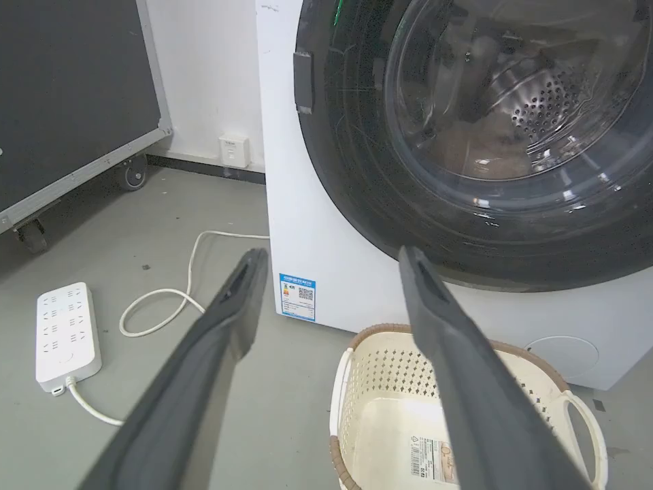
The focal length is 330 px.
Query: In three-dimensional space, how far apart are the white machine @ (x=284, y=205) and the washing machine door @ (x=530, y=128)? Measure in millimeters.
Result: The Euclidean distance from the white machine @ (x=284, y=205) to the washing machine door @ (x=530, y=128) measures 344 mm.
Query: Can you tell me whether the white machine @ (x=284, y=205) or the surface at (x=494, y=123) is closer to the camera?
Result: Between the white machine @ (x=284, y=205) and the surface at (x=494, y=123), the one more in the foreground is the surface at (x=494, y=123).
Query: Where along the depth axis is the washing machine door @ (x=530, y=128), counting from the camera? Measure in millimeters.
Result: The depth of the washing machine door @ (x=530, y=128) is 384 mm.
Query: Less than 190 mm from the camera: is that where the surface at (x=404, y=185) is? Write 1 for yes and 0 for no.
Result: 0
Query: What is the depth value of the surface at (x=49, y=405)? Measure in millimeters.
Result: The z-distance from the camera to the surface at (x=49, y=405) is 553 mm.
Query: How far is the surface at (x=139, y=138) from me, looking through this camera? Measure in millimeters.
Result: In camera coordinates, the surface at (x=139, y=138) has a depth of 1028 mm.
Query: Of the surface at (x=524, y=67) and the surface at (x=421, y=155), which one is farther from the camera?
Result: Of the surface at (x=421, y=155) and the surface at (x=524, y=67), the one with the larger depth is the surface at (x=421, y=155).
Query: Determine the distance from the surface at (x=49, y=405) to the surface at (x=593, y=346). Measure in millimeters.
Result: distance from the surface at (x=49, y=405) to the surface at (x=593, y=346) is roughly 888 mm
